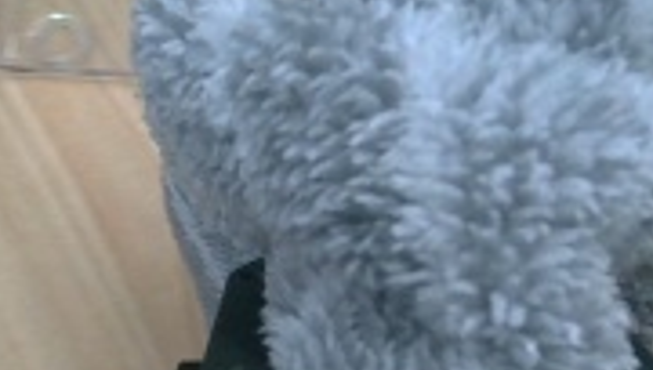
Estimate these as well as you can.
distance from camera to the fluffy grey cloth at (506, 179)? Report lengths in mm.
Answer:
~70 mm.
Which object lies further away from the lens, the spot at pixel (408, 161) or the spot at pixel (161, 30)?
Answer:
The spot at pixel (161, 30).
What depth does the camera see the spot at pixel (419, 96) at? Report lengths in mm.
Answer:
~73 mm.
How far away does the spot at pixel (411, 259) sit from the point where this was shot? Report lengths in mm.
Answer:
~69 mm.
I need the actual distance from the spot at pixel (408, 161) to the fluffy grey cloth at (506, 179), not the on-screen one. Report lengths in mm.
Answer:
~9 mm.
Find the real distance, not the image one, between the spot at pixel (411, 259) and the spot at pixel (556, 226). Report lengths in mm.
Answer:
~13 mm.
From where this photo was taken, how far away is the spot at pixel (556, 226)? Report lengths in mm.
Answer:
~69 mm.
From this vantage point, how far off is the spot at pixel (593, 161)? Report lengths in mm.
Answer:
~70 mm.
